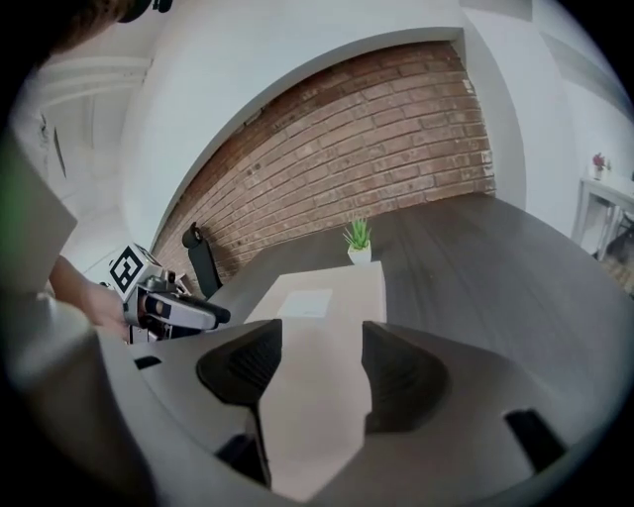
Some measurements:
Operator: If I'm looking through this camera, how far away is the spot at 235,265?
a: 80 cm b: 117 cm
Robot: b
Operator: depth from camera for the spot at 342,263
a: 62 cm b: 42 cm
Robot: b
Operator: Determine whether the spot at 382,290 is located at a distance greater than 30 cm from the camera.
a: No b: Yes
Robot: a
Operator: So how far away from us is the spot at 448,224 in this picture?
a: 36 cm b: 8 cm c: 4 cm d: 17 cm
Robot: a
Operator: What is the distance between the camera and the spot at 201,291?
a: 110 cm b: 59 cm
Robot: a
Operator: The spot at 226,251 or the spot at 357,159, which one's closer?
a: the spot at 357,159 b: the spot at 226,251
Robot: a
